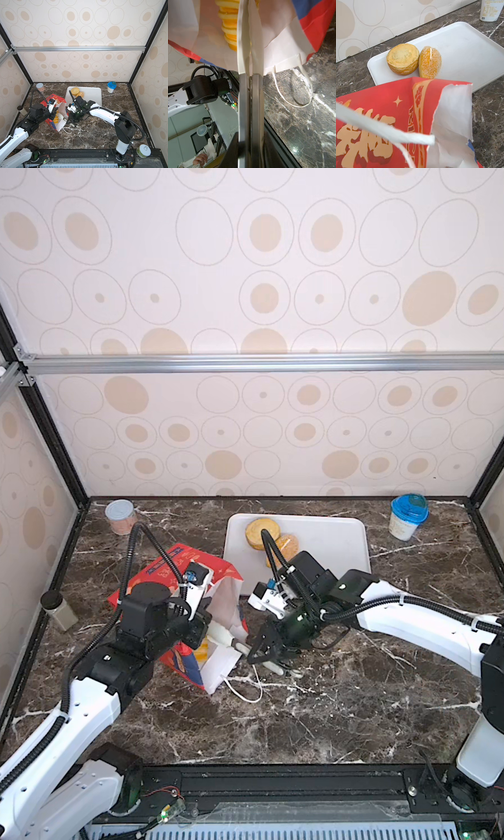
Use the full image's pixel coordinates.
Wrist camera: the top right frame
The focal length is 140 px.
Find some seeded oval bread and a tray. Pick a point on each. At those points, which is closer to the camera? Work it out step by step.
Seeded oval bread: pixel (430, 62), depth ≈ 34.7 cm
Tray: pixel (468, 58), depth ≈ 42.2 cm
Comparison: 34.7 < 42.2
Closer: seeded oval bread
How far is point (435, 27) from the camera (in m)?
0.536
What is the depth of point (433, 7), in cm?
57.6
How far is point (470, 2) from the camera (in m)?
0.658
